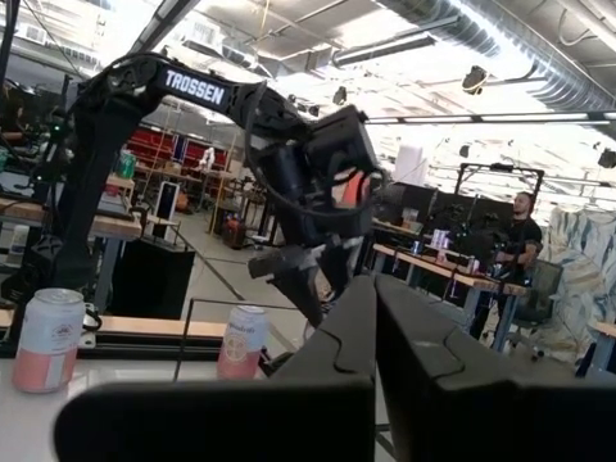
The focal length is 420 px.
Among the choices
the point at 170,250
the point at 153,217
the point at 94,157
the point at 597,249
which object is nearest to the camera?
the point at 94,157

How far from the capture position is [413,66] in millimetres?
4579

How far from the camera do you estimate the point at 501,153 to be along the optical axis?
480.0cm

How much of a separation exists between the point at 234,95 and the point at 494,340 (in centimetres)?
378.9

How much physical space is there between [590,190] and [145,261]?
15.497ft

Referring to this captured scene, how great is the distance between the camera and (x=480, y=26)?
303.8 cm

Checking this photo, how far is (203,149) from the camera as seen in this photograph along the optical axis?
482.5 centimetres

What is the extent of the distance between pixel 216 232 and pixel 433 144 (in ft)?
9.538

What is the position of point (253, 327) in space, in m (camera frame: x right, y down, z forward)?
(-0.087, 0.156, 0.676)

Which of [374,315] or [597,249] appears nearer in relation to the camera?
[374,315]

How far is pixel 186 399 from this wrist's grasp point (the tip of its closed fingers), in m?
0.078

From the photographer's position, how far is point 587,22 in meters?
2.902

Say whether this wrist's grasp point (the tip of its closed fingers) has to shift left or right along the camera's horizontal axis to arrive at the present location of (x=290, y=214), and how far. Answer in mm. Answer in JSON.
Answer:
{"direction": "left", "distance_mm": 35}

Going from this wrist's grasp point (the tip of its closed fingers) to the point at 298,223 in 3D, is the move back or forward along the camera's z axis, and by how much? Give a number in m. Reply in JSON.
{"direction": "forward", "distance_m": 0.366}

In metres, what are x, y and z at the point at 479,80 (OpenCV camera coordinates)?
(1.693, -1.489, 4.006)

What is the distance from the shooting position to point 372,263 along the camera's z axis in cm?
421.1

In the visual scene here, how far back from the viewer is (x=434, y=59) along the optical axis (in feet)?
14.077

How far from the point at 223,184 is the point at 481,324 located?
3.316 m

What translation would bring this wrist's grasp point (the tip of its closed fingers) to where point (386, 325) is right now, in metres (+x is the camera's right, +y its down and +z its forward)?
(0.000, 0.001, -0.026)

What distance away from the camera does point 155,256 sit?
9.152 feet

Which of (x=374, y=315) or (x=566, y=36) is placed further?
(x=566, y=36)

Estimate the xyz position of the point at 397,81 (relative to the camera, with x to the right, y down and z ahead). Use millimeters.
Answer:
(1090, -1823, 5009)

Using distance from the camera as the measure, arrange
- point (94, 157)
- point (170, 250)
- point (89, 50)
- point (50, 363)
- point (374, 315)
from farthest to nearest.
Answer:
point (89, 50) → point (170, 250) → point (94, 157) → point (50, 363) → point (374, 315)

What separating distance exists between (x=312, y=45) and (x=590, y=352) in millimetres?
4234

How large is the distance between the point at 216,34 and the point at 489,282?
162.73 inches

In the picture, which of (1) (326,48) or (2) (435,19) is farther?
(1) (326,48)

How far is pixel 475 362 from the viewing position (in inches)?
2.42
